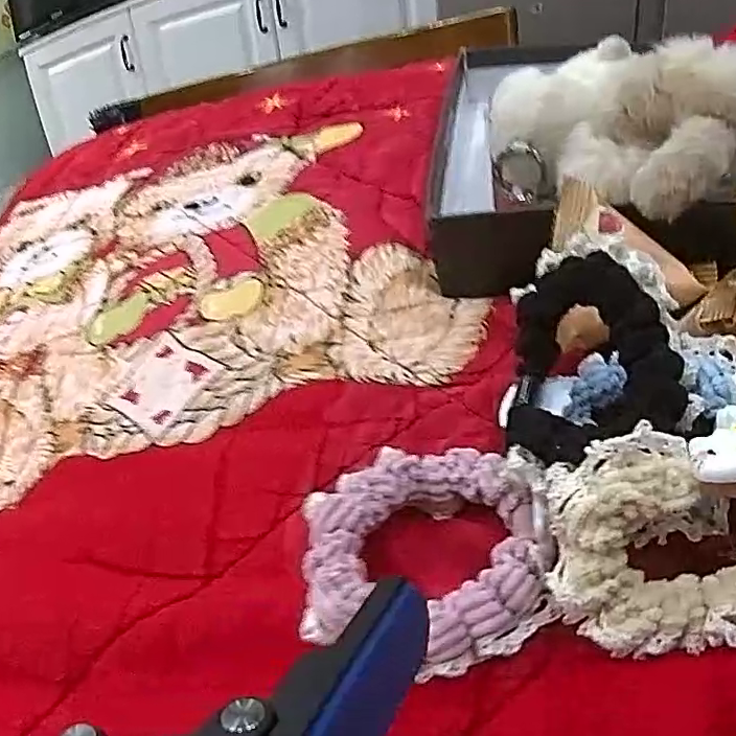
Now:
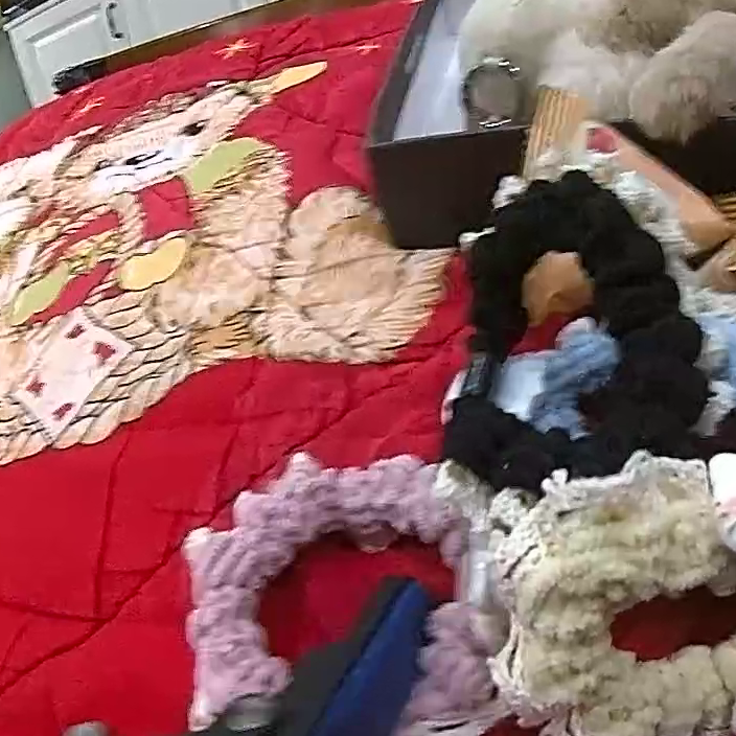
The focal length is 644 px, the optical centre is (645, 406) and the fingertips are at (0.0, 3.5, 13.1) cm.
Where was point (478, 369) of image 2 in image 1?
[525, 387]
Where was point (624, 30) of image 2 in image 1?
[625, 127]
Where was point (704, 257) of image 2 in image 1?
[684, 311]
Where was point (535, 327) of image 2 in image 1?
[563, 358]
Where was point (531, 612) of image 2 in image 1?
[576, 530]
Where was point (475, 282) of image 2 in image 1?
[521, 325]
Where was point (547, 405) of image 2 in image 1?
[573, 413]
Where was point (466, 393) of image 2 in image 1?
[518, 404]
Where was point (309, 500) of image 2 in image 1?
[403, 474]
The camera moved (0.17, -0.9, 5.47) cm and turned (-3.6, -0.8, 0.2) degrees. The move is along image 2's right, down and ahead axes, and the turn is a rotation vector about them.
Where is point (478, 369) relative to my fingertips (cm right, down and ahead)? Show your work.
Same point in image 1: (525, 387)
Lens distortion: small
Corrected for the turn = (525, 387) rotated by (3.6, 0.8, -0.2) degrees = (534, 347)
Disparity in x = 534 - 478 = 56 px
Pixels from centre = 534 - 645 = -111 px
Depth = (focal length * move right - pixels from centre * move ahead) / disparity = (644 * 0.17 - (-111) * 5.47) / 56 = (109.48 - (-607.17)) / 56 = 716.65 / 56 = 12.8 cm
Right of the camera = (x - centre x) * depth / focal length = (478 - 645) * 12.8 / 644 = -3.3 cm
Down from the camera = (y - centre y) * depth / focal length = (369 - 406) * 12.8 / 644 = -0.7 cm
Offset = (right, down, depth) - fingertips = (-3.3, -0.7, 12.8) - (0.0, 3.5, 13.1) = (-3.3, -4.2, -0.3) cm
Would the fingertips close on that exact spot? no
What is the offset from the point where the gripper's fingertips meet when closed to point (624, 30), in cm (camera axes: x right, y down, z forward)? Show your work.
Same point in image 1: (625, 127)
Lens distortion: too large to triangulate
Estimated depth: about 16.8 cm
Right of the camera: about -0.6 cm
Down from the camera: about -11.2 cm
Offset = (right, down, depth) - fingertips = (-0.6, -11.2, 16.8) - (0.0, 3.5, 13.1) = (-0.6, -14.7, 3.7) cm
Would the fingertips close on that exact spot? no
